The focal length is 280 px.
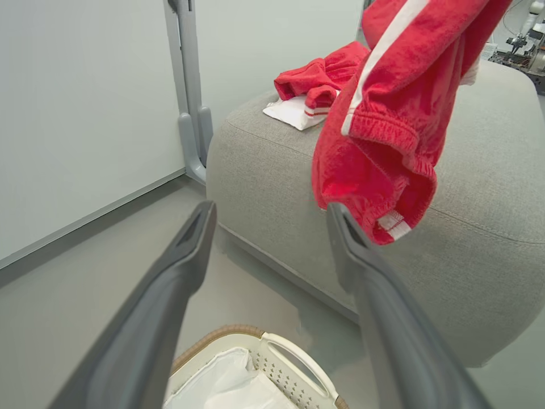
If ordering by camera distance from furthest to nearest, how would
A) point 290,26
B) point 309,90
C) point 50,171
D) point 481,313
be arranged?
point 290,26 → point 50,171 → point 309,90 → point 481,313

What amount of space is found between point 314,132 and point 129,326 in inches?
16.57

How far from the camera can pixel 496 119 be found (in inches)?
19.41

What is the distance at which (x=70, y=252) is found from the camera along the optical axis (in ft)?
2.148

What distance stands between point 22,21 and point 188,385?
2.104 ft

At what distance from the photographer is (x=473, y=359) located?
376mm

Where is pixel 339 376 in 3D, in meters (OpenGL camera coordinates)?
(0.124, -0.319, -0.492)

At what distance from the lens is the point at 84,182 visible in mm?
617

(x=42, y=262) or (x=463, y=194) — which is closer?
(x=463, y=194)

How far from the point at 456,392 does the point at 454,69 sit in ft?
0.742

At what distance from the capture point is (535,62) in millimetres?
1895

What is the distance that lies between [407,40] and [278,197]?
29.3cm

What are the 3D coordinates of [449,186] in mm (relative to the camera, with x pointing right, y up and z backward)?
(226, 23, -352)

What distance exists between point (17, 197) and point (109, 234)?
8.95 inches

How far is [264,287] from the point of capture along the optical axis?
0.629m

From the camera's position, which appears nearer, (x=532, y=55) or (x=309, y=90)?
(x=309, y=90)

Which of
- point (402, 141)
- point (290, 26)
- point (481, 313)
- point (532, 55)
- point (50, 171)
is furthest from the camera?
point (532, 55)

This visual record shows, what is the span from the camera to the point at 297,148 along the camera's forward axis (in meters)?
0.436

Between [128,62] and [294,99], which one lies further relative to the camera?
[128,62]

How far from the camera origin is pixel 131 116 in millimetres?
643

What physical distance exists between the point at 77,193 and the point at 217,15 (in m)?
0.560

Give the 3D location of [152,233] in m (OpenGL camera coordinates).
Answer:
(-0.322, -0.077, -0.729)

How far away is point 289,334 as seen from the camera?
1.796 feet
